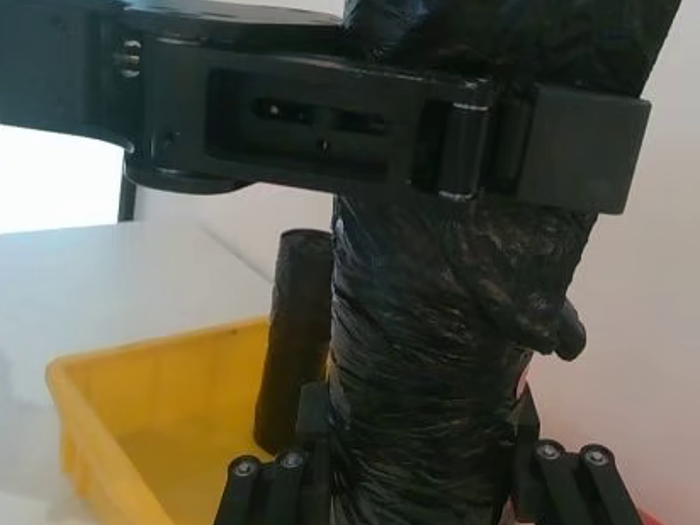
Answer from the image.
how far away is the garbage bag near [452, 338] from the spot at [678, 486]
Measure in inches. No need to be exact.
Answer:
16 inches.
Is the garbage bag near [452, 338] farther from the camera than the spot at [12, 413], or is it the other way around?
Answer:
The spot at [12, 413].
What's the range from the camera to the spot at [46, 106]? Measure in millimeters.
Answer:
126 millimeters.
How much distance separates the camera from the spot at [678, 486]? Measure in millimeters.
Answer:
451 millimeters.
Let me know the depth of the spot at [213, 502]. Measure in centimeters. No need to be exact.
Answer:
44 centimeters.
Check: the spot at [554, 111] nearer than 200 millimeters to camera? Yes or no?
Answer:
Yes.
